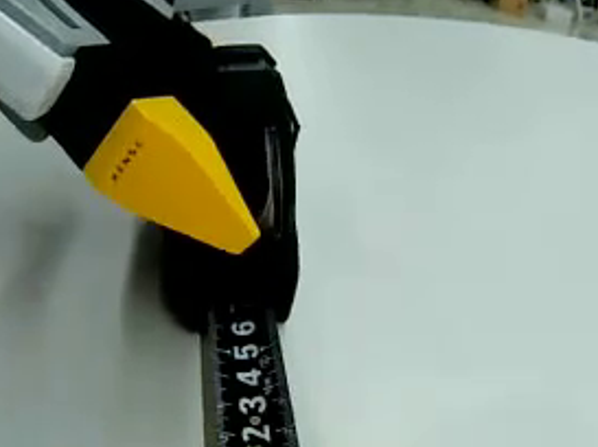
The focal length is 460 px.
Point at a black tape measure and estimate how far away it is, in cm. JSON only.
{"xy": [257, 441], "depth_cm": 11.7}
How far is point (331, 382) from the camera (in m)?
0.153
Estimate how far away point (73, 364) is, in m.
0.160
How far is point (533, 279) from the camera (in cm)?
18.0
